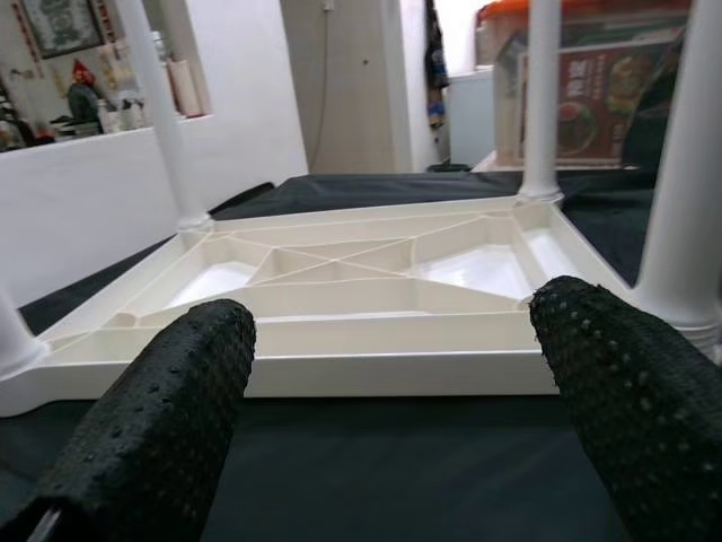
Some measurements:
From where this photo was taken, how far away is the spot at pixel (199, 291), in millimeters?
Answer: roughly 454 mm
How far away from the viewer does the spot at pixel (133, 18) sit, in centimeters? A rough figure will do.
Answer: roughly 45 cm
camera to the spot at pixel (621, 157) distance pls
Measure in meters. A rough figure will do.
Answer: roughly 0.77 m
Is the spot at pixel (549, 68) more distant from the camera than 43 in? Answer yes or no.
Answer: no
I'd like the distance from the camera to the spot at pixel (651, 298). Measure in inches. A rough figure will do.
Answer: roughly 10 in
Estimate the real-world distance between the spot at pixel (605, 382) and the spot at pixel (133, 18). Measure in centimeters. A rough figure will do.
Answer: roughly 53 cm
